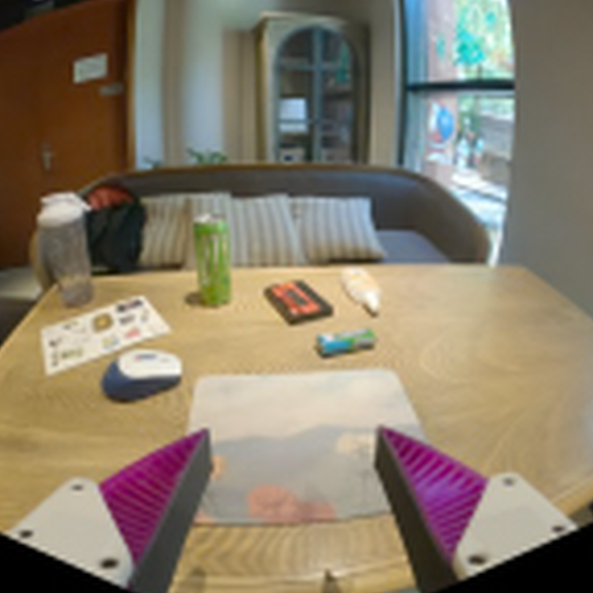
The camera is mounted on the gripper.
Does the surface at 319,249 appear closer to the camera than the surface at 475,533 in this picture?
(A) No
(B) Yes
(A)
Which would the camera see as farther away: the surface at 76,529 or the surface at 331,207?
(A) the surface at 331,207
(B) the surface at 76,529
(A)
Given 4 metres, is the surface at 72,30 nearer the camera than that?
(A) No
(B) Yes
(B)
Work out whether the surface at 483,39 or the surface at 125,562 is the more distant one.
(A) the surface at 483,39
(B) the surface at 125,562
(A)
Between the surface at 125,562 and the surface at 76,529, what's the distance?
0.02 metres
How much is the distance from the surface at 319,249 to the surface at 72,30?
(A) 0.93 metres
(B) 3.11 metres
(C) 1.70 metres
(B)
